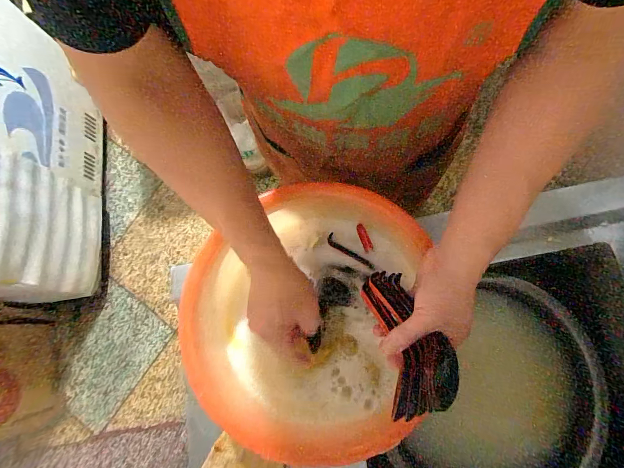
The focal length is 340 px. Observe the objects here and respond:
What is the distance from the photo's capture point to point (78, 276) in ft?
4.54

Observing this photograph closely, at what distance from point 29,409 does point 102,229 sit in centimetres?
72.2

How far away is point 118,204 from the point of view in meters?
1.57

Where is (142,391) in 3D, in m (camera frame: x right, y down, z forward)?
(-0.658, 0.621, 1.380)

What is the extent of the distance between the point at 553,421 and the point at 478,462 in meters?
0.17

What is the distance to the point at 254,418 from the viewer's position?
1.510 ft

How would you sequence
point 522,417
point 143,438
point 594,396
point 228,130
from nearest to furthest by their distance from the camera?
1. point 228,130
2. point 594,396
3. point 522,417
4. point 143,438

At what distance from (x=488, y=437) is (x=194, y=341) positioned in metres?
0.61

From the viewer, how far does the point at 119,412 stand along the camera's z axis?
138.3cm

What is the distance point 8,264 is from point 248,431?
1103 mm

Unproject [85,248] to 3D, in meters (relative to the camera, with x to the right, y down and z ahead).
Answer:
(-0.886, 0.058, 1.413)

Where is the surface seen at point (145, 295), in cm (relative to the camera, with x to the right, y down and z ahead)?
(-67.3, 25.3, 144.2)

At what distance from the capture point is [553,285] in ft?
2.00

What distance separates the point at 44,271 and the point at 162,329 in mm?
445

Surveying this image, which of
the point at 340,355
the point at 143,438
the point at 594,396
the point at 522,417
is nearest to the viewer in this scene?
the point at 340,355

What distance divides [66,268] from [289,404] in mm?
1214

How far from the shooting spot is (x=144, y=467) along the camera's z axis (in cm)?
131.0

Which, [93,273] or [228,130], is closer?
[228,130]

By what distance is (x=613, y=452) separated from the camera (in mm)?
509

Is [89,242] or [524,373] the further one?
[89,242]

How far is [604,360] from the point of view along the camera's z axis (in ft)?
1.77

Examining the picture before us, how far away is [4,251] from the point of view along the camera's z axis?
114.6 centimetres

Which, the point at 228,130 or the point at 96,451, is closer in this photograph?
the point at 228,130
